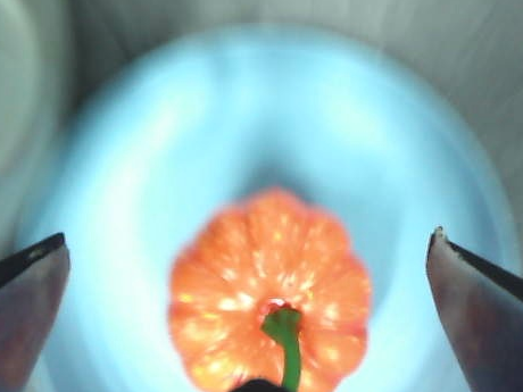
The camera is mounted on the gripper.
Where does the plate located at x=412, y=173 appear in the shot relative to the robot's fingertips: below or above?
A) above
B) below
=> A) above
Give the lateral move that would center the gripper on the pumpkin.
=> 0.8 centimeters to the right
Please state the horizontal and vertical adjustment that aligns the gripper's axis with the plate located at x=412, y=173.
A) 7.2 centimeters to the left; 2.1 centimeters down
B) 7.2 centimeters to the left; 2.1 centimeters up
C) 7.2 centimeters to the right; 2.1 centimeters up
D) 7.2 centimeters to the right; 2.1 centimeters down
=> D) 7.2 centimeters to the right; 2.1 centimeters down
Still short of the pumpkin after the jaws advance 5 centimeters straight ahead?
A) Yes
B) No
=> B) No
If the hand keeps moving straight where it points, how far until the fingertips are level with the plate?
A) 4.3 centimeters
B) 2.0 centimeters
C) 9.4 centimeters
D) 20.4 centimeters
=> C) 9.4 centimeters
